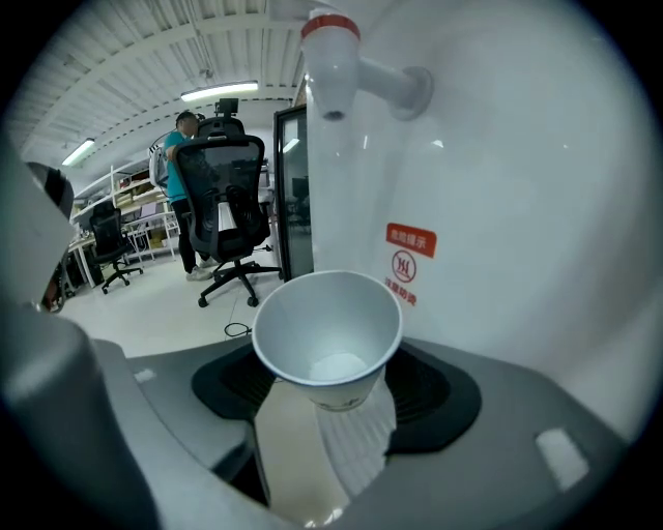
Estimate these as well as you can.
(1) Let me check the distance from the point at [204, 266] to the point at [345, 336]. [millimeters] Roughly is fine. Say it as you would aloud.
Solution: One thousand eight hundred eighty millimetres
(2) Is the point at [255, 257] at less than 700 millimetres from the camera?
Solution: No
(3) For this image, is the camera closer to the point at [309, 344] or not, when compared with the point at [300, 230]?
Solution: Yes
(4) Relative to the camera, is the point at [282, 278] nearer than the point at [227, 151]?
Solution: No
